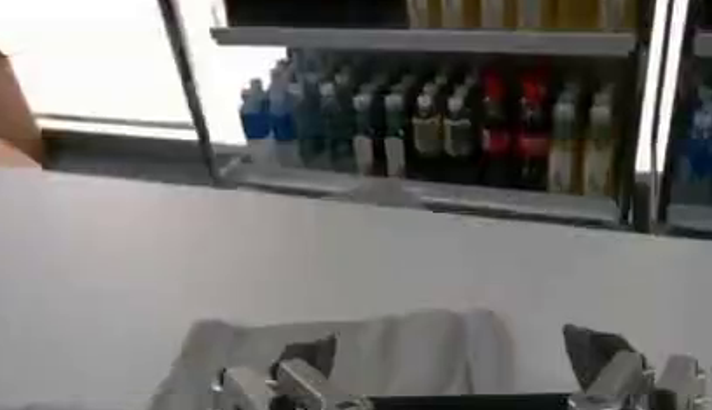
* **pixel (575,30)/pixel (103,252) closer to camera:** pixel (103,252)
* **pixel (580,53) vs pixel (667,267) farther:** pixel (580,53)
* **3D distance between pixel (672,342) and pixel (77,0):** 2555 mm
